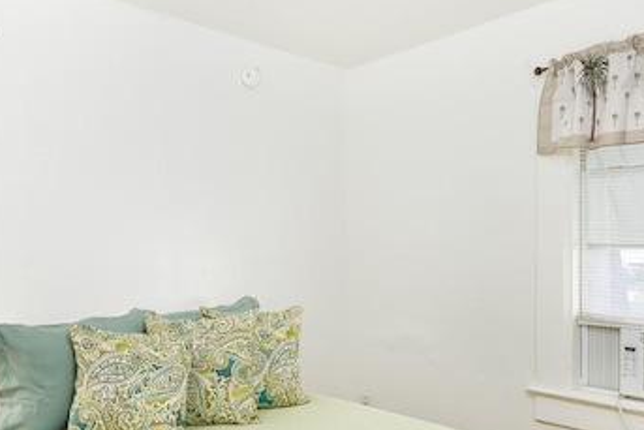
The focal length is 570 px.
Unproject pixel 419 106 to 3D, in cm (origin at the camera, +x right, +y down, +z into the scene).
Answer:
(52, -60, 341)

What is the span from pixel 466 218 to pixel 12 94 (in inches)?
90.2

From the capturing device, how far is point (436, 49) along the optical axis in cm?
337

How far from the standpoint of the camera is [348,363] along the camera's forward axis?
3.58 m

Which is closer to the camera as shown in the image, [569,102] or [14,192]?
[14,192]

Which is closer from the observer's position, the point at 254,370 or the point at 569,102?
the point at 254,370

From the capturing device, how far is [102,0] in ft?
8.43

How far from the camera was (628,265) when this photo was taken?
107 inches

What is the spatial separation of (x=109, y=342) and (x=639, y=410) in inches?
87.0

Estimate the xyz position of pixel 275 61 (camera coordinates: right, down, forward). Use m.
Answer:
(-0.29, -0.87, 3.34)

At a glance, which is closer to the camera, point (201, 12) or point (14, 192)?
point (14, 192)

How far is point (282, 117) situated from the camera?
335 centimetres

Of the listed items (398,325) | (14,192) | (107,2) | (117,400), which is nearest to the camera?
(117,400)

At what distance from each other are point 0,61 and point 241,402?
1.69 metres

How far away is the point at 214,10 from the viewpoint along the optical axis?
111 inches

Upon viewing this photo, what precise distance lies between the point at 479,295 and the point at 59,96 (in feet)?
7.45

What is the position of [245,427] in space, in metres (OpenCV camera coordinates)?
(-0.30, 0.83, 2.12)

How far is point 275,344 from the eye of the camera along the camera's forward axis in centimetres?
243

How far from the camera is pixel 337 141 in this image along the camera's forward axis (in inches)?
145

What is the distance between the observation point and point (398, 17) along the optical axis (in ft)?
10.1

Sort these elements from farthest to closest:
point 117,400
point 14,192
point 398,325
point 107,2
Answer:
point 398,325 → point 107,2 → point 14,192 → point 117,400

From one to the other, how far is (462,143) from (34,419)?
2.48 metres

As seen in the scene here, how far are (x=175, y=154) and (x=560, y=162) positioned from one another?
1.81m
